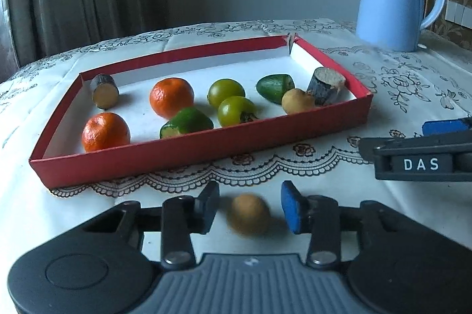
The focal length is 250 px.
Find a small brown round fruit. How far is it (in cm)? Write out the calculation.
Position in the image: (250, 216)
Opposite edges: (229, 208), (270, 222)
Size in pixels = sqrt((270 - 229)**2 + (222 - 208)**2) = 43 px
True size ~ 2.5 cm
Distance = focal length * true size / size in pixels = 250 * 2.5 / 43 = 14.5 cm
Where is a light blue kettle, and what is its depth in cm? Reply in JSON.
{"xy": [390, 22], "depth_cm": 42.4}
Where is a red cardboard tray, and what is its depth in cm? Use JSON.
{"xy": [58, 159], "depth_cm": 14.4}
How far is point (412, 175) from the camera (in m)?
0.11
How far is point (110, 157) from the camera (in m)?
0.16
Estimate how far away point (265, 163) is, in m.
0.20
